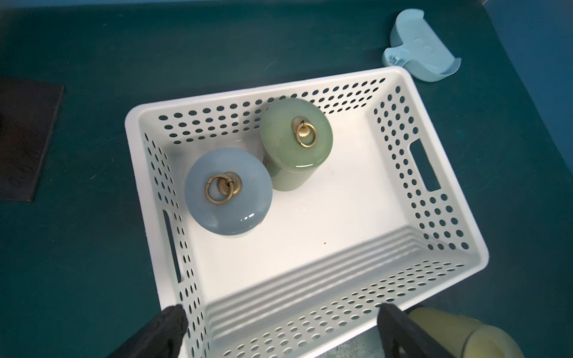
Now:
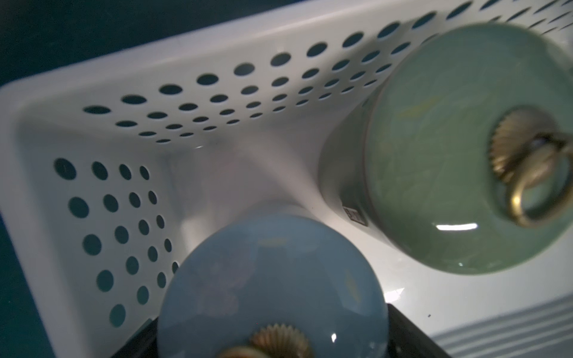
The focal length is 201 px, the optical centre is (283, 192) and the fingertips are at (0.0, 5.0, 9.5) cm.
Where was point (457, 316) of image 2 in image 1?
[339, 244]
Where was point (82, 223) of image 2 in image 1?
[150, 157]
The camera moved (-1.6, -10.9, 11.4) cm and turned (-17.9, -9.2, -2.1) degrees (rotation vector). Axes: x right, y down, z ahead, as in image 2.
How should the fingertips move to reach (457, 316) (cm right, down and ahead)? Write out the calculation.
Match in image 1: (339, 244)
Lens distortion: small
With the camera's turn undone = (339, 244) rotated by (17.9, 9.2, 2.1) degrees = (373, 184)
Shift in y = 184 - 316 = -132 px
Pixels from centre = 184 - 192 = -8 px
Depth = (focal length * move down - pixels from centre * move ahead) / shift = (201 * (-10.9) - (-8) * 11.4) / (-132) = (-2190.9 - (-91.2)) / (-132) = -2099.7 / (-132) = 15.9 cm
Right of the camera: about 13.9 cm
Down from the camera: about 9.2 cm
Offset = (right, down, depth) - fingertips = (13.9, 9.2, 15.9) - (0.0, 5.0, 9.5) = (13.9, 4.2, 6.4) cm
Between the fingers? no
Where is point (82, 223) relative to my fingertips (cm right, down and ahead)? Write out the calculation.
Match in image 1: (150, 157)
Lens distortion: small
With the camera's turn undone = (150, 157) rotated by (17.9, 9.2, 2.1) degrees = (183, 88)
Shift in y = 88 - 223 = -135 px
Pixels from centre = 88 - 192 = -104 px
Depth = (focal length * move down - pixels from centre * move ahead) / shift = (201 * (-10.9) - (-104) * 11.4) / (-135) = (-2190.9 - (-1185.6)) / (-135) = -1005.3 / (-135) = 7.4 cm
Right of the camera = (x - centre x) * depth / focal length = (82 - 283) * 7.4 / 201 = -7.4 cm
Down from the camera = (y - centre y) * depth / focal length = (223 - 192) * 7.4 / 201 = 1.1 cm
Offset = (right, down, depth) - fingertips = (-7.4, 1.1, 7.4) - (0.0, 5.0, 9.5) = (-7.4, -3.9, -2.1) cm
Between the fingers? no
